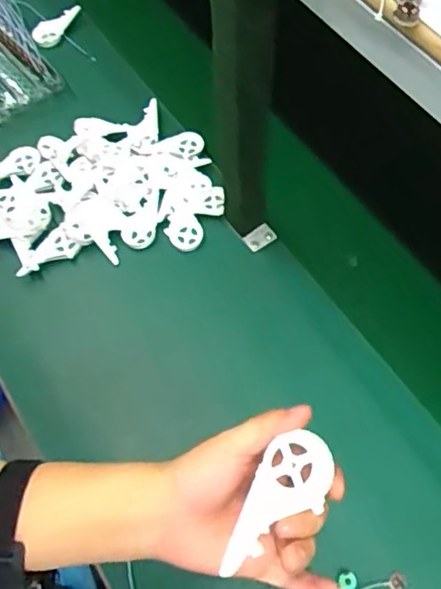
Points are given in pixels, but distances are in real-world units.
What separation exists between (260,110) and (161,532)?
1.431ft

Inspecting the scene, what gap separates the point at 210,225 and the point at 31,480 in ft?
1.509

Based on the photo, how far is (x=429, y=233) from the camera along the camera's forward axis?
2.897 feet

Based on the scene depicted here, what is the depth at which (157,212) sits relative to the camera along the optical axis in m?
0.813

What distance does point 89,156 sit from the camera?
2.679ft

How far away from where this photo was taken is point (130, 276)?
796 mm

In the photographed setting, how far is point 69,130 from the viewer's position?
85.5 cm

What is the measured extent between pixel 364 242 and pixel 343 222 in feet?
0.146

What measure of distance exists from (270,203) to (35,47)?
48.7cm

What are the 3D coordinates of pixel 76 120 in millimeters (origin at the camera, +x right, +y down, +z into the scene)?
(-211, -257, 855)

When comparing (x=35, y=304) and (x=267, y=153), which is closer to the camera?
(x=267, y=153)

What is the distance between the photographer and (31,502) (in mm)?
415

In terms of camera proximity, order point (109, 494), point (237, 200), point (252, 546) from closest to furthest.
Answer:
point (252, 546), point (109, 494), point (237, 200)

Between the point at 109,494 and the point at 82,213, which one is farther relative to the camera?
the point at 82,213

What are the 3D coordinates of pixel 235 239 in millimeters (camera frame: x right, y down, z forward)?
(22, -78, 807)

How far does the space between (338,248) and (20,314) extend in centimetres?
42.1

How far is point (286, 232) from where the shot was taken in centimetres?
79.0

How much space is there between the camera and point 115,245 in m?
0.801

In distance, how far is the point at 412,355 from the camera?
0.912m

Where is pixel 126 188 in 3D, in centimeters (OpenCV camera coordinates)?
(-12.9, -14.9, 81.3)

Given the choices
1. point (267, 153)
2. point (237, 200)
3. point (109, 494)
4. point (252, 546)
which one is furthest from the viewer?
point (237, 200)

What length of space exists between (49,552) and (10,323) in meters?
0.409

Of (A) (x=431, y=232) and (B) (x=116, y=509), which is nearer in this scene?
(B) (x=116, y=509)
